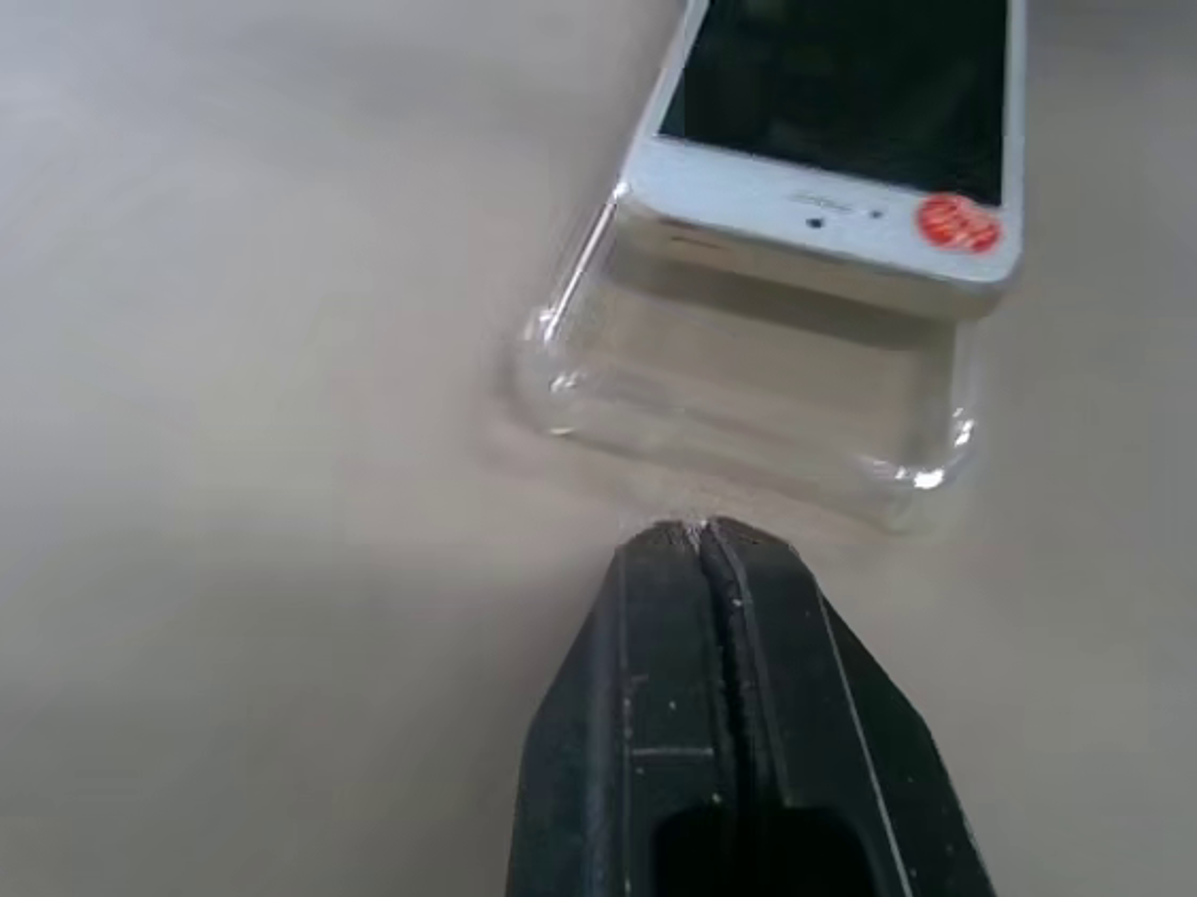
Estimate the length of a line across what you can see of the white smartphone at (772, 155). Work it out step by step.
Actual size ~ 5.4 cm
Edge pixels: (628, 154), (1022, 159)
Size in pixels = sqrt((1022 - 628)**2 + (159 - 154)**2) = 394 px
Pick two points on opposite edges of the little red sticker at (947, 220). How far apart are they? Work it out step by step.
Actual size ~ 1.0 cm
Edge pixels: (917, 213), (999, 234)
Size in pixels = sqrt((999 - 917)**2 + (234 - 213)**2) = 85 px
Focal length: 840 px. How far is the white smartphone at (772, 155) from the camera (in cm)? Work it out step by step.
Distance = focal length * actual size / size in pixels = 840 * 5.4 / 394 = 11.5 cm
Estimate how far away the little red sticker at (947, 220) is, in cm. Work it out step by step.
Distance = focal length * actual size / size in pixels = 840 * 1.0 / 85 = 9.9 cm
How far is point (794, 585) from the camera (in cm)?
7.4
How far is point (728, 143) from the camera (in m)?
0.113
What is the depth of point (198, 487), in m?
0.103
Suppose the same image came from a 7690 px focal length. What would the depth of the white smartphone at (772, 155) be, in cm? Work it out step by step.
Distance = focal length * actual size / size in pixels = 7690 * 5.4 / 394 = 105.4 cm
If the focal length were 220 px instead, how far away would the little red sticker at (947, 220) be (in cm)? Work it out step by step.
Distance = focal length * actual size / size in pixels = 220 * 1.0 / 85 = 2.6 cm
